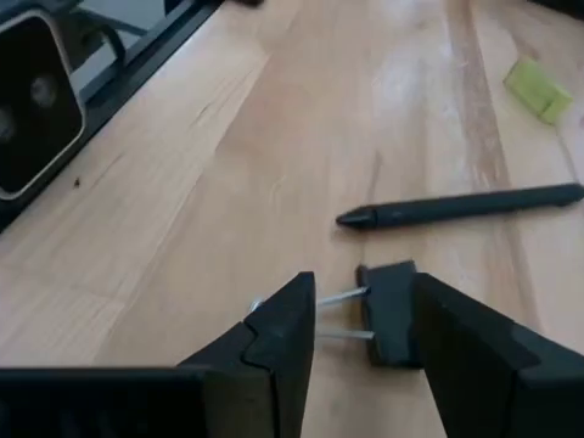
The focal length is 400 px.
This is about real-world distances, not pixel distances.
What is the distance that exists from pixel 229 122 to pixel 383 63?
122mm

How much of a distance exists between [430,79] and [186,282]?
0.664ft

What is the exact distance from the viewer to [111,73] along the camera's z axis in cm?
18.4

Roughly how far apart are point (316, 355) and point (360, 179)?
8.3 centimetres

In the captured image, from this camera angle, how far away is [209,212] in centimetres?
14.5

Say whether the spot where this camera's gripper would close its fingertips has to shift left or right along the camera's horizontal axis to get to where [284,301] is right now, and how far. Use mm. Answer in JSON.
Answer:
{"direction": "left", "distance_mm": 21}

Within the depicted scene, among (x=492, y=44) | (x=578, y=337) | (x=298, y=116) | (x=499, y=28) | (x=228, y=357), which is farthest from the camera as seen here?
(x=499, y=28)

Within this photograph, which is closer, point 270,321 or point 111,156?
point 270,321

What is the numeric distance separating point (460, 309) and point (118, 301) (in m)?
0.09

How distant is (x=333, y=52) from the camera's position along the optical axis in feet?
0.79

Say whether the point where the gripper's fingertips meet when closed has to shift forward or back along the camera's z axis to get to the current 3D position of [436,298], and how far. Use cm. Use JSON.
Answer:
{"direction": "back", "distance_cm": 2.4}

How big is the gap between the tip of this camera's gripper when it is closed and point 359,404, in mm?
34

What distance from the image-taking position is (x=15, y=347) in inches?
4.15

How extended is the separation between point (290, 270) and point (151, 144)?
0.08m

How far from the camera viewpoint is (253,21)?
245 millimetres

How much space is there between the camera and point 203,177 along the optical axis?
0.508 feet

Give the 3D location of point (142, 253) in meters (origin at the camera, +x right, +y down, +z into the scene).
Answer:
(-0.047, 0.011, 0.129)

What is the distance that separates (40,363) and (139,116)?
103mm

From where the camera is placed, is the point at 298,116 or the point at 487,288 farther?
the point at 298,116

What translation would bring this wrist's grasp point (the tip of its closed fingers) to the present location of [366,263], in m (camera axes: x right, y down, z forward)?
(0.008, -0.003, 0.036)

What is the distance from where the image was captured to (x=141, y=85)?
0.18 m

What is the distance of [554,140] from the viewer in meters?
0.23

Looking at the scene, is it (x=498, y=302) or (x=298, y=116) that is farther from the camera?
(x=298, y=116)

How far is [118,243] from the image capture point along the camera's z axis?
13.0 cm

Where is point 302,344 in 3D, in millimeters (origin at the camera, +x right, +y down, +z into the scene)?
(2, 26, 81)

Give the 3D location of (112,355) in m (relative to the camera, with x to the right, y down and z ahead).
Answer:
(-0.047, 0.036, 0.108)

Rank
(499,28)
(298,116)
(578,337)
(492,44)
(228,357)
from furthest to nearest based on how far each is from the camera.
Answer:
1. (499,28)
2. (492,44)
3. (298,116)
4. (578,337)
5. (228,357)
